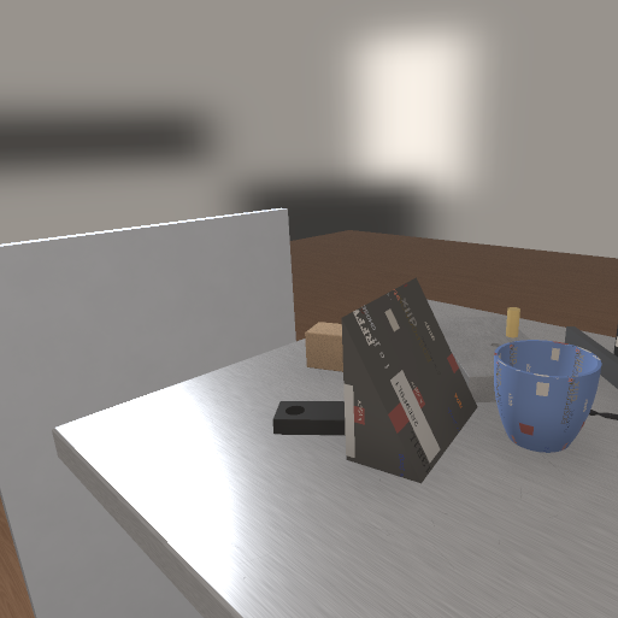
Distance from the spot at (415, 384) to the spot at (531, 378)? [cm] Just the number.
8.0
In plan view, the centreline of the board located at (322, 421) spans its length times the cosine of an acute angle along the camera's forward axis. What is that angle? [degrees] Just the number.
81
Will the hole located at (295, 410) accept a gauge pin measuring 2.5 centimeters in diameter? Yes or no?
No.
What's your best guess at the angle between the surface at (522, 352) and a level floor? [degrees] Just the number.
88
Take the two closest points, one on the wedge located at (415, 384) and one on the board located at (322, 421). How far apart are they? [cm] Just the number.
1.1
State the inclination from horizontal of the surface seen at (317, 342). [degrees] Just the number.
90
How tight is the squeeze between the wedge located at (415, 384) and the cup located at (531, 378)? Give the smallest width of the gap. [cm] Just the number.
2.9
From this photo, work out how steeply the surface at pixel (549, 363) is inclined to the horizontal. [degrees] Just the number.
86
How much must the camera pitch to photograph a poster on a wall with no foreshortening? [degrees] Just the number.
17
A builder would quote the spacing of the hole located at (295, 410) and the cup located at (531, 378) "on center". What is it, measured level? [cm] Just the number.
18.9
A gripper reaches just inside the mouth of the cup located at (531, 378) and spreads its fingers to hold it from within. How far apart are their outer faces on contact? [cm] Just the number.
6.7
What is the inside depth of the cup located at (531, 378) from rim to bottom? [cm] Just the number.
6.3
